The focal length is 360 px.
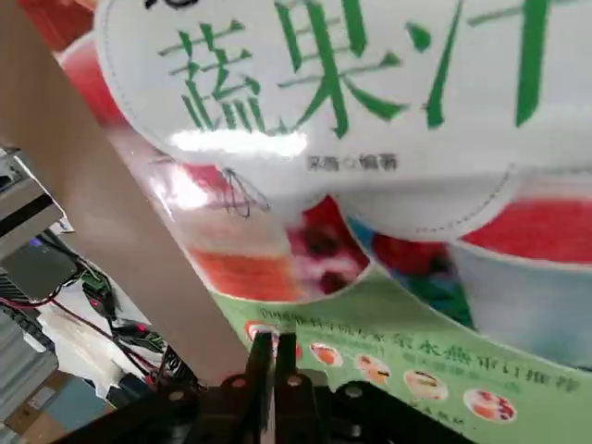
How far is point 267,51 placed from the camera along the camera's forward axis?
79 millimetres

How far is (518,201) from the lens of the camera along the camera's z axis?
7.7cm

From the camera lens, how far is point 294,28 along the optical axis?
0.243ft

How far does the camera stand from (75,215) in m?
0.306

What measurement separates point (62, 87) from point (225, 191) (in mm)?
164

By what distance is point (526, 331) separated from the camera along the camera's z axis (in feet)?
0.317

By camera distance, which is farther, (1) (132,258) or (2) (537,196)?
(1) (132,258)

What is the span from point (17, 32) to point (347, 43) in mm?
215

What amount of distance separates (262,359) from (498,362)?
0.076 meters

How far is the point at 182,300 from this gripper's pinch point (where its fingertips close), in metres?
0.190

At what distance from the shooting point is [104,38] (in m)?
0.094

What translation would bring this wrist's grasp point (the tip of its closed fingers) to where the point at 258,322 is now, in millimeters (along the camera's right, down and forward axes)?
(-8, -12, -2)

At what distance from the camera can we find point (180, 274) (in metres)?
0.290

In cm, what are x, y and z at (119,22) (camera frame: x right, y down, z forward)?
(-4.5, -5.1, 9.0)

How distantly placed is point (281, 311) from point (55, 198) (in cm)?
26.3

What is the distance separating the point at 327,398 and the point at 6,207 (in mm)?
289

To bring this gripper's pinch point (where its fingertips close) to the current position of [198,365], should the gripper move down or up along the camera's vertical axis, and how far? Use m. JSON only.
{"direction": "down", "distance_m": 0.112}

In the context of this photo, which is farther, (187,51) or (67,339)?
(67,339)

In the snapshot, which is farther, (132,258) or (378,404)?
(132,258)

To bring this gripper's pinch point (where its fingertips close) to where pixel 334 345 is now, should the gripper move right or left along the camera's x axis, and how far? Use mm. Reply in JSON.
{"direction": "right", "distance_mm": 23}

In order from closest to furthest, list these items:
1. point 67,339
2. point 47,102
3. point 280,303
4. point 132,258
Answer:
1. point 280,303
2. point 47,102
3. point 132,258
4. point 67,339

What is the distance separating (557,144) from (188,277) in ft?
0.871

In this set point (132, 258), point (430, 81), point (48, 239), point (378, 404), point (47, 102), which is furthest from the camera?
point (48, 239)

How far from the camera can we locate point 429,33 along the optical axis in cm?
6.5

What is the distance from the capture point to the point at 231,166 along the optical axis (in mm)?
104

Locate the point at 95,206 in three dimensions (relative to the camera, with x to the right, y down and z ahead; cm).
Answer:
(-15.8, -1.3, 27.9)

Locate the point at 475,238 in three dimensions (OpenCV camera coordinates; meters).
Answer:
(0.043, 0.004, 0.087)
